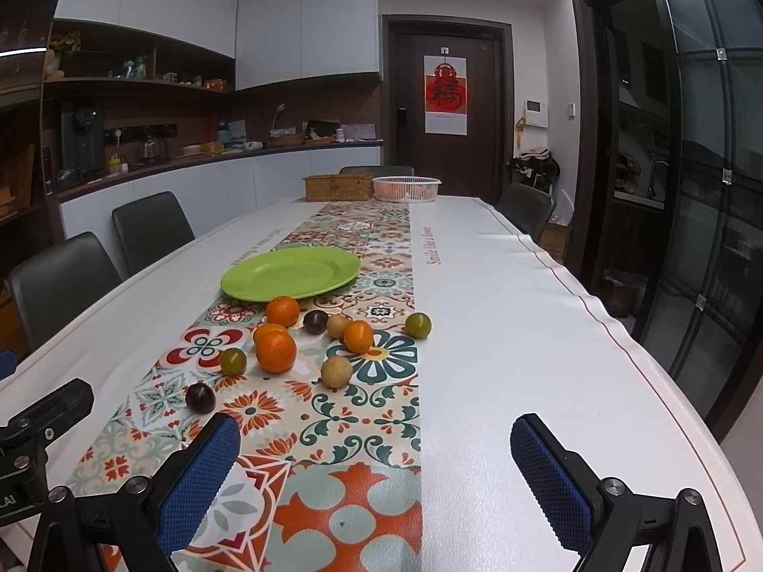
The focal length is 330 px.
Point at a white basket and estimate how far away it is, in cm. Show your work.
Location: (406, 188)
Opposite edges: (373, 190), (438, 188)
Span in pixels = √((438 − 373)² + (190 − 188)²) = 65 px
True span ≈ 24.0 cm
Depth = focal length × true span ÷ span in pixels = 330 × 24.0 ÷ 65 = 121.8 cm
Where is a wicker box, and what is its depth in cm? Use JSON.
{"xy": [339, 187], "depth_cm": 117.4}
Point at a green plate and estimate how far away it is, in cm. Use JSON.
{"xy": [291, 271], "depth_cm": 52.9}
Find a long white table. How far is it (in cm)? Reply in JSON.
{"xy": [521, 334], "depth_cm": 36.0}
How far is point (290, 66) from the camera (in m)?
1.667
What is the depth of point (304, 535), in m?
0.164
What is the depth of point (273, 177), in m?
2.069
